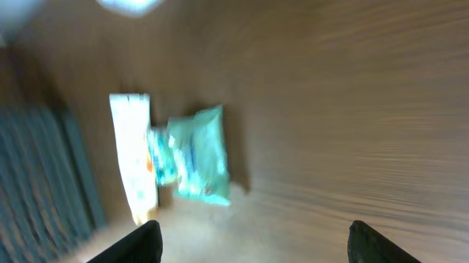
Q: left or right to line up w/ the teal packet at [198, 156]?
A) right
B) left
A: B
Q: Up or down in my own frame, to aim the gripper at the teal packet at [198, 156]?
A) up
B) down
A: B
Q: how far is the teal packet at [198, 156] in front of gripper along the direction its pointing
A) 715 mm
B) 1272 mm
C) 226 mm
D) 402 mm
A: C
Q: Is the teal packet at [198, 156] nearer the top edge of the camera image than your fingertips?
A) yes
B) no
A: A
